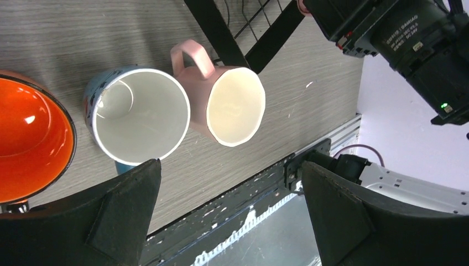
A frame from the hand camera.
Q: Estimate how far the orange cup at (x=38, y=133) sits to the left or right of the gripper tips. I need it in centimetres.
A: left 18.6 centimetres
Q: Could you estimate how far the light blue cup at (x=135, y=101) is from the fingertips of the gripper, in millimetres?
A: 183 millimetres
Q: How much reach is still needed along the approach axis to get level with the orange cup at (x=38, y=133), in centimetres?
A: 6.5 centimetres
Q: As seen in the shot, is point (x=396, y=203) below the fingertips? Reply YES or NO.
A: YES
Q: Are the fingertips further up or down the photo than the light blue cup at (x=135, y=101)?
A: down
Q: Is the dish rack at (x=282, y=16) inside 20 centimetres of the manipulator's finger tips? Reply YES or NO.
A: NO
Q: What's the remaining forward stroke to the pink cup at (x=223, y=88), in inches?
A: 5.0 inches
